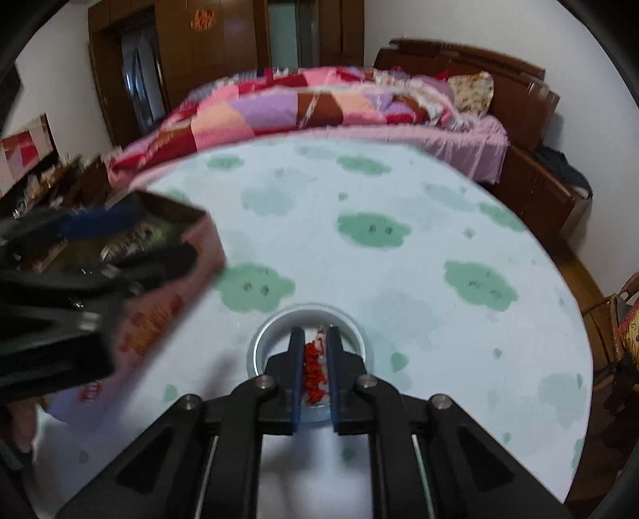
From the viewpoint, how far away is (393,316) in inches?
6.11

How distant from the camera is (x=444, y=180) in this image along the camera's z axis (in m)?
0.257

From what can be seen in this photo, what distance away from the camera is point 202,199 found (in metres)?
0.254

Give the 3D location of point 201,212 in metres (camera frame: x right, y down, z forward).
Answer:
(-0.087, -0.047, 0.173)

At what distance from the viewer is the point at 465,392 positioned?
11.5 centimetres

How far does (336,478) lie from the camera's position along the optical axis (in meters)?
0.093

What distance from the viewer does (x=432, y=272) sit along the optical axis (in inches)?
6.88

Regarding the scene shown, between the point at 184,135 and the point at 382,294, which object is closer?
the point at 382,294

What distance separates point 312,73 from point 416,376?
1.322 m

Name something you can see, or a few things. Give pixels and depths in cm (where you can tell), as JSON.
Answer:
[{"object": "small round white dish", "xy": [276, 331], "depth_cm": 14.5}, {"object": "red string bracelet", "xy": [314, 371]}, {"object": "tin", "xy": [307, 416], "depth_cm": 11.0}]

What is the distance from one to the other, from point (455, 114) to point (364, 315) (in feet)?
4.106

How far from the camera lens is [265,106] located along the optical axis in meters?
0.717

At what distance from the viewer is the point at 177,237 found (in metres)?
0.209

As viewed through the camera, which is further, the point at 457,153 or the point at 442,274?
the point at 457,153

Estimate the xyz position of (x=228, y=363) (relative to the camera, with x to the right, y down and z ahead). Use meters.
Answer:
(-0.052, 0.057, 0.139)

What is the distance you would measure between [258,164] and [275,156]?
28 mm

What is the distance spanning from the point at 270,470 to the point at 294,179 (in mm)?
271

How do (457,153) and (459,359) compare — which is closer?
(459,359)
